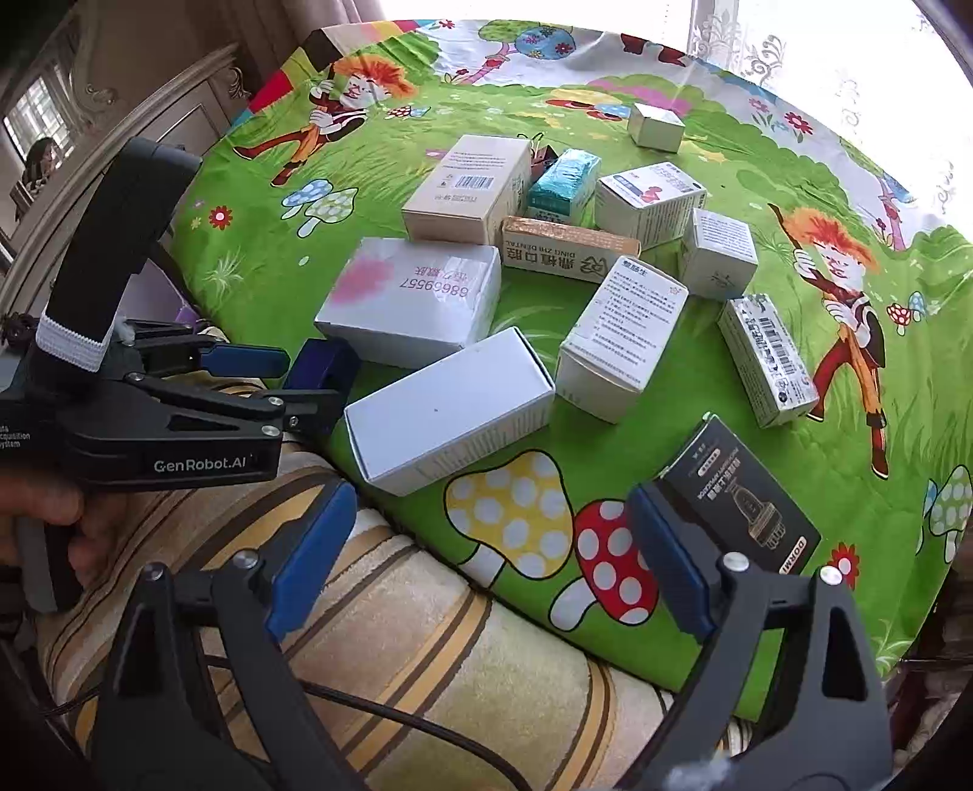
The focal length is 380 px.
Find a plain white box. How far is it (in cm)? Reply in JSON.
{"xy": [474, 402], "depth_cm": 14.7}
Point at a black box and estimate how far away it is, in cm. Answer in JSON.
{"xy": [717, 484], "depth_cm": 12.3}
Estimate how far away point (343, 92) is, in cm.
36.7
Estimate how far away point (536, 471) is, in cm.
17.3
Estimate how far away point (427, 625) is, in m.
0.12
